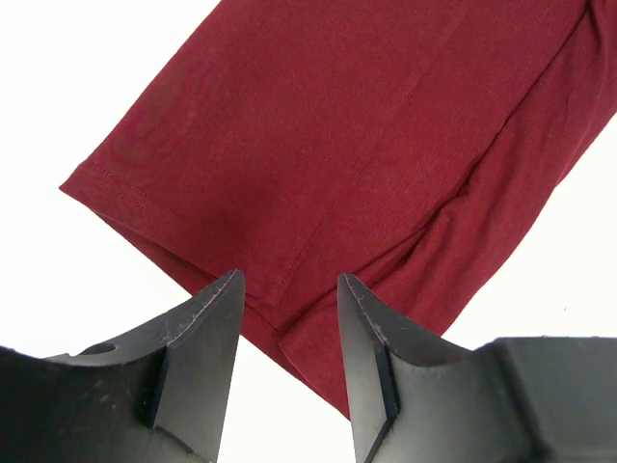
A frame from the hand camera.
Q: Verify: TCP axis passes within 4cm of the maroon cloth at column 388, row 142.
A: no
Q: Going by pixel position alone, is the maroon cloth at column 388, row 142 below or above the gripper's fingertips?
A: above
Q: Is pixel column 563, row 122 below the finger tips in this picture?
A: no
